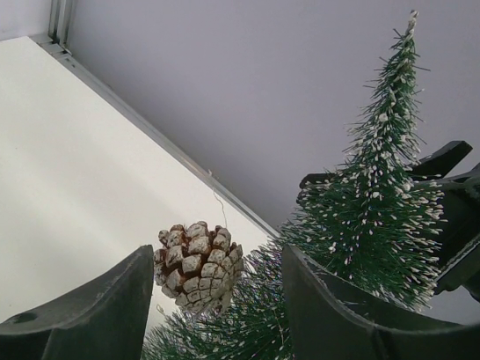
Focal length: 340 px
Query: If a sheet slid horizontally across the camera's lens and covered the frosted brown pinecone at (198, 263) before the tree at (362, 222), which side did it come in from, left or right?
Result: Left.
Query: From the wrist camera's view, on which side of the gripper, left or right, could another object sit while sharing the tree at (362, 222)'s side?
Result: Right.
